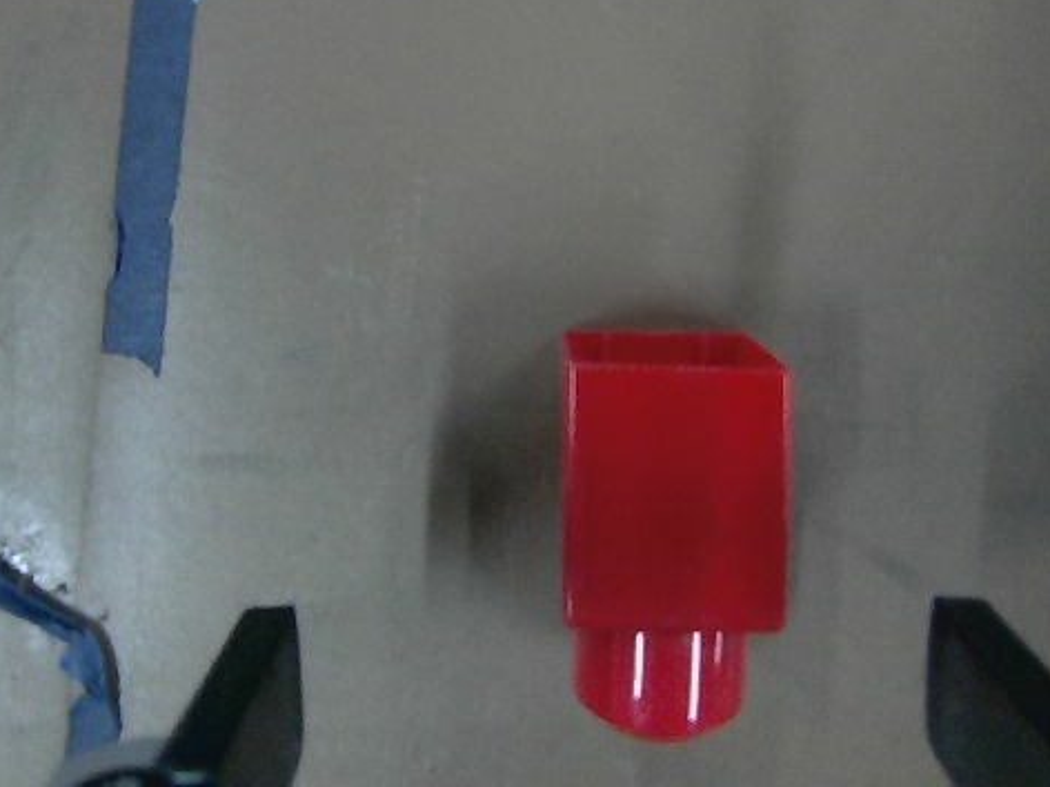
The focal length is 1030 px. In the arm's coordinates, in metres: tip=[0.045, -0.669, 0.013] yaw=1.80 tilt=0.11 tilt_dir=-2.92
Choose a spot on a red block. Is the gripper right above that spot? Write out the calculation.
Red block: pixel (677, 530)
Where the gripper would land: (608, 625)
Offset right in the image ≈ 0.008 m
Offset up in the image ≈ 0.021 m
Image right, in the arm's axes = (cos(yaw), sin(yaw)) = (cos(1.80), sin(1.80)) = (-0.227, 0.974)
Image up, in the arm's axes = (-sin(yaw), cos(yaw)) = (-0.974, -0.227)
Move = offset right * image right + offset up * image up = 0.008 * (-0.227, 0.974) + 0.021 * (-0.974, -0.227) = (-0.022, 0.003) m
Goal = tip + move = (0.045, -0.669) + (-0.022, 0.003) = (0.023, -0.666) m
Length of the move = sqrt((-0.022)^2 + 0.003^2) = 0.022 m
Lined up (within 0.02 m)? 0.022 >= 0.02, so no
